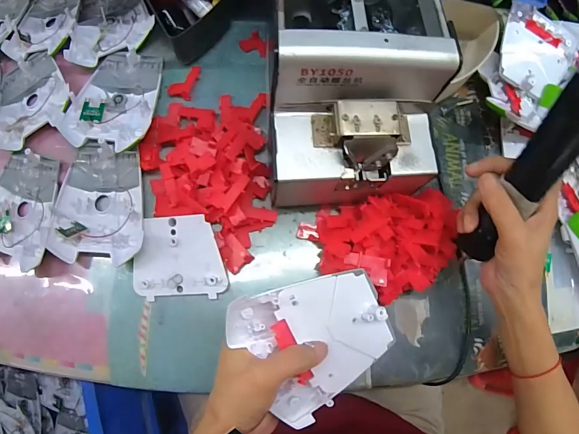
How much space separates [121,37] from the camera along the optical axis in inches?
14.54

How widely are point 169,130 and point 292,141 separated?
0.14 metres

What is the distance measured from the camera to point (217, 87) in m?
0.37

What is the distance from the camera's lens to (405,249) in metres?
0.32

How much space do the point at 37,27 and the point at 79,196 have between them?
22.1 centimetres

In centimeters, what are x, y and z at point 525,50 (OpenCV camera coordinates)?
(24.0, -17.4, 33.7)

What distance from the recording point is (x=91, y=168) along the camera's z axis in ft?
1.11

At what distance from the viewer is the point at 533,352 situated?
27.3cm

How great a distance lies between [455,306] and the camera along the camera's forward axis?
340mm

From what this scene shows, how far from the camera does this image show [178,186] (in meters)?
0.33

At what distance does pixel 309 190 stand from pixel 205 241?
3.90 inches

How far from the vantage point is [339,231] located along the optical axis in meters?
0.33

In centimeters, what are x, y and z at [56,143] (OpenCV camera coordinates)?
(-23.1, -6.5, 33.9)

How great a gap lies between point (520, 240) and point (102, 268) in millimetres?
340

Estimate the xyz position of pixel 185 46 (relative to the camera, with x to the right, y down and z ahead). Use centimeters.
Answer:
(-10.4, -15.5, 34.5)

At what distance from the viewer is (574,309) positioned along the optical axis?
347mm
